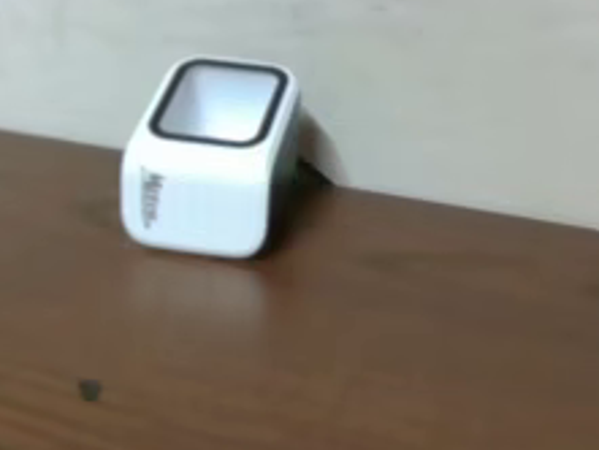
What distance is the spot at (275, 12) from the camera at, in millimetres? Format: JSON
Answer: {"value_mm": 602}
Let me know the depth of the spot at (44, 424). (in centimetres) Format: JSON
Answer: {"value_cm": 38.8}
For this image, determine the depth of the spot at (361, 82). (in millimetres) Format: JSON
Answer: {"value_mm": 599}
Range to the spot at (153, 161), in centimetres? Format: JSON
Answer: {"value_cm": 51.5}
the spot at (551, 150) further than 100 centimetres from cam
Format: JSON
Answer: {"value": false}
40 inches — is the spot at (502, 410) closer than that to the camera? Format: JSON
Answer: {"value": true}
